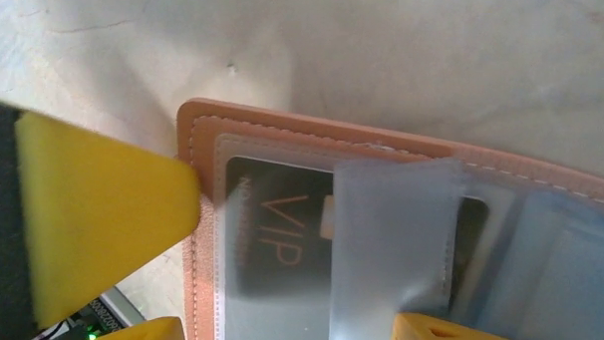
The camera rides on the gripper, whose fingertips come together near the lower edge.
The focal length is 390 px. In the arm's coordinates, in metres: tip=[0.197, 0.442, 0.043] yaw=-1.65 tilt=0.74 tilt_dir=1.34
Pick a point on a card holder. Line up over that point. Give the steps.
Card holder: pixel (265, 121)
Spot straight below the gripper: (305, 322)
Offset right in the picture: about -0.010 m
Offset up in the picture: about 0.049 m
Picture right, in the arm's axes = (cos(yaw), sin(yaw)) = (cos(-1.65), sin(-1.65)) = (-0.079, -0.997)
Picture up, in the arm's axes = (-sin(yaw), cos(yaw)) = (0.997, -0.079)
Move = offset right * picture right + offset up * picture up = -0.010 * (-0.079, -0.997) + 0.049 * (0.997, -0.079) = (0.050, 0.006) m
Goal = tip + move = (0.197, 0.442) + (0.050, 0.006) = (0.247, 0.448) m
Length of the move = sqrt(0.050^2 + 0.006^2) = 0.050 m
Lined up before the move (within 0.02 m)? 0.050 >= 0.02, so no
